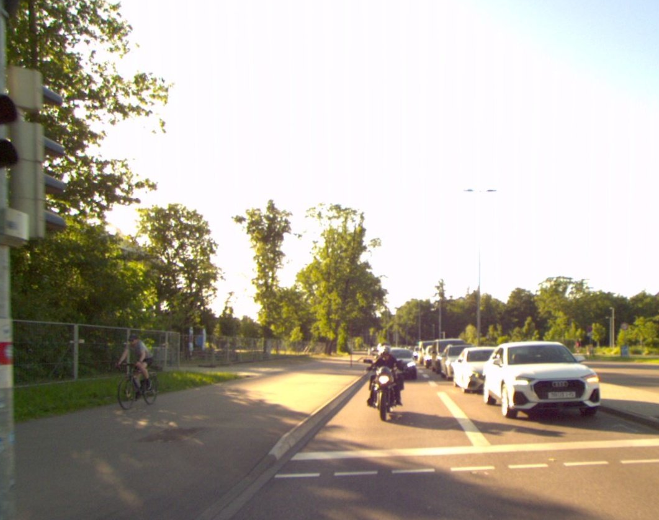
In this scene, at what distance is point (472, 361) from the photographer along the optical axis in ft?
62.9

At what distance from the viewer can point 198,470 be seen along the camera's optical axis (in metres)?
7.35

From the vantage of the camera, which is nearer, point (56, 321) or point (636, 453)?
point (636, 453)

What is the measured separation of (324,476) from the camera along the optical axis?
708 centimetres

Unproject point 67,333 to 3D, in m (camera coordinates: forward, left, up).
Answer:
(20.88, 9.07, -2.70)

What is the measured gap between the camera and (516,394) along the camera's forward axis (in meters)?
10.2

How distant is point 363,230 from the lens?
78.3 metres

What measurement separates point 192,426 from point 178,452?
2547mm

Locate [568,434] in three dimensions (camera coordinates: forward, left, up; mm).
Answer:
(8993, -4142, -2966)

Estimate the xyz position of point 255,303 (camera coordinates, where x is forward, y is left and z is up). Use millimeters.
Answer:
(72884, 8904, -5715)

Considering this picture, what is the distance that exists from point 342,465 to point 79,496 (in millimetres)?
3311

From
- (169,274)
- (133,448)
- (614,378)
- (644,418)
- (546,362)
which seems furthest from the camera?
(169,274)

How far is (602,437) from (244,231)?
7435cm

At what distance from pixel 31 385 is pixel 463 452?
14924mm

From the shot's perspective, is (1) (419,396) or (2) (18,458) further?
(1) (419,396)

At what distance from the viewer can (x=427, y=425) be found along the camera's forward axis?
430 inches

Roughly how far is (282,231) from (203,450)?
227 ft

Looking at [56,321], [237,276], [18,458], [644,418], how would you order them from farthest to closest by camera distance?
[237,276] > [56,321] > [644,418] > [18,458]

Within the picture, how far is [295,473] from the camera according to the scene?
7447 mm

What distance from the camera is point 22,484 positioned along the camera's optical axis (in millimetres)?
6660

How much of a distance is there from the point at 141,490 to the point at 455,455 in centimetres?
422

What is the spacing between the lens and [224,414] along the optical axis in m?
12.4

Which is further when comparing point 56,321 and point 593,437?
point 56,321
